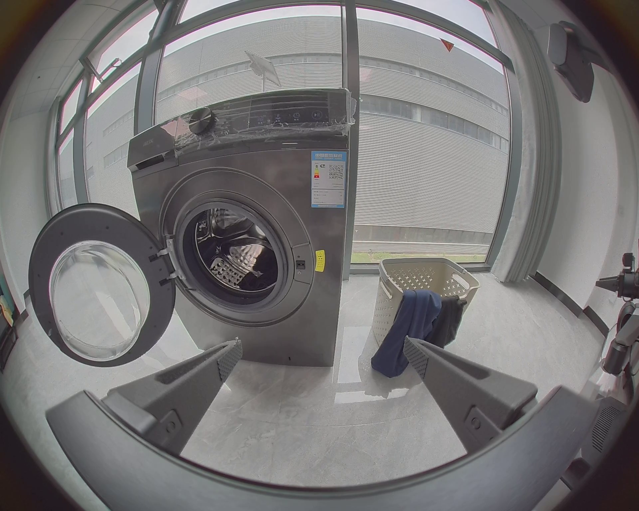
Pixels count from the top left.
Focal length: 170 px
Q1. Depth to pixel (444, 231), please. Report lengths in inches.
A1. 46.6 inches.

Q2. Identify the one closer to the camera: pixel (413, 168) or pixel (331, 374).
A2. Pixel (331, 374).

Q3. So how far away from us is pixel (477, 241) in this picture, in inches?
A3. 47.7 inches.

